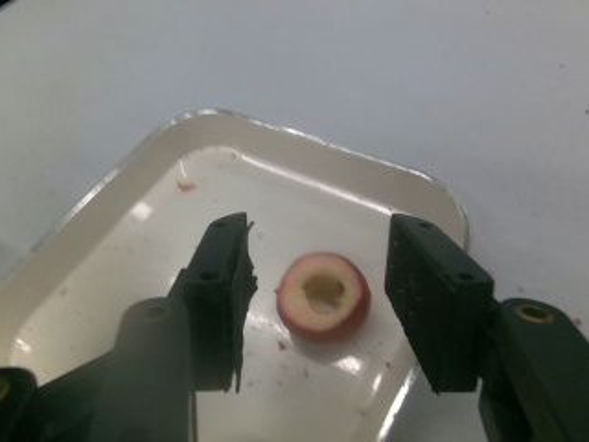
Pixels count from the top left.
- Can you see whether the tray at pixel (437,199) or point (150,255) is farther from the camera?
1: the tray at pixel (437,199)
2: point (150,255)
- 2
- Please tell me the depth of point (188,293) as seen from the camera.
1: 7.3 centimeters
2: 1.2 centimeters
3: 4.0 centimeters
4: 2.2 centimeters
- 1
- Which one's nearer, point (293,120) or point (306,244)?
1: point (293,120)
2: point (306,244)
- 2
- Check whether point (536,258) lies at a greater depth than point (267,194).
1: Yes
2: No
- 2
